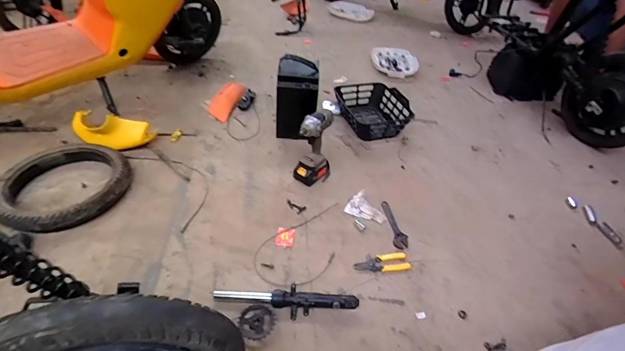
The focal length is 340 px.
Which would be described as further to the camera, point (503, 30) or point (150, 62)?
point (503, 30)

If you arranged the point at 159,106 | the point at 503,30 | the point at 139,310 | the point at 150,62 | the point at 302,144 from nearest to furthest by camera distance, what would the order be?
the point at 139,310, the point at 302,144, the point at 159,106, the point at 150,62, the point at 503,30

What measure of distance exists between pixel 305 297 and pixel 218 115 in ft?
3.13

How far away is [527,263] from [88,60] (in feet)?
5.67

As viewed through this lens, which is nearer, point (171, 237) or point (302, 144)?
point (171, 237)

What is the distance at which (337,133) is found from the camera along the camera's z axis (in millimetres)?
1472

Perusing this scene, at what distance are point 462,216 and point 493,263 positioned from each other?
0.634 ft

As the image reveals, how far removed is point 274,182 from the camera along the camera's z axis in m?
1.21

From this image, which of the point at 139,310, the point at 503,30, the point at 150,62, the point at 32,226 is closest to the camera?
the point at 139,310

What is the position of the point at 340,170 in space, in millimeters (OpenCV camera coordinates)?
(106, -20, 1285)

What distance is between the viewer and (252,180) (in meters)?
1.22

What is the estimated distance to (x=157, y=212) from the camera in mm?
1054

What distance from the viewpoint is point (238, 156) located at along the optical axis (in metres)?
1.32

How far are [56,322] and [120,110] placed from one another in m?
1.27

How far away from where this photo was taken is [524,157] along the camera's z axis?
1.51 meters

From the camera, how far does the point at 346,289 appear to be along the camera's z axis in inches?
35.79

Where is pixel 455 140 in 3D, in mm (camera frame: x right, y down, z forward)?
(669, -164, 1568)

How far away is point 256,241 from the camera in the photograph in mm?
1010

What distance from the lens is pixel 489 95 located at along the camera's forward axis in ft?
6.81

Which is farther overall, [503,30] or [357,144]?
[503,30]

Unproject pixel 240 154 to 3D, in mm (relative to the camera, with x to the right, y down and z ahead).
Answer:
(-284, -81, 1328)

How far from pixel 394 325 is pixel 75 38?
1.53m

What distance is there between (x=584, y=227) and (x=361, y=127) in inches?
34.32
